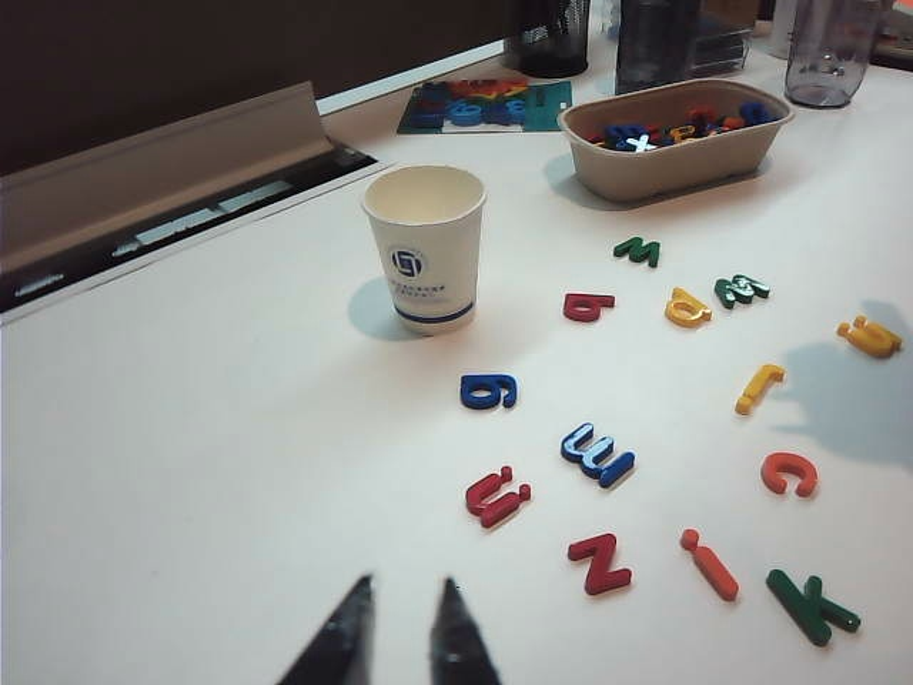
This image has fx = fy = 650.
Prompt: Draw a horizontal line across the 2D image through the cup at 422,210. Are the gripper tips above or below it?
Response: Below.

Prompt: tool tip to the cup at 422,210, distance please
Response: 34.0 cm.

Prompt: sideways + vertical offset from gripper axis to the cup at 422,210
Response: Left by 2.3 cm, down by 4.5 cm.

